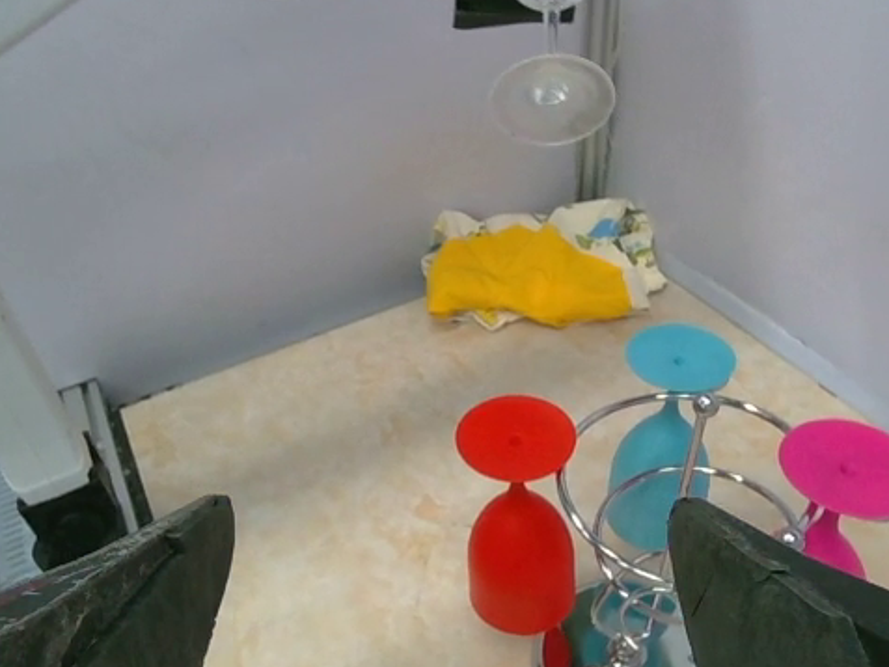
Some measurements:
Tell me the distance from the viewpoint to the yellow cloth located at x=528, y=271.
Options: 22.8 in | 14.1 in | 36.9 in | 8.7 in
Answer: 36.9 in
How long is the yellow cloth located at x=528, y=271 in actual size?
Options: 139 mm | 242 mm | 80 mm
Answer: 242 mm
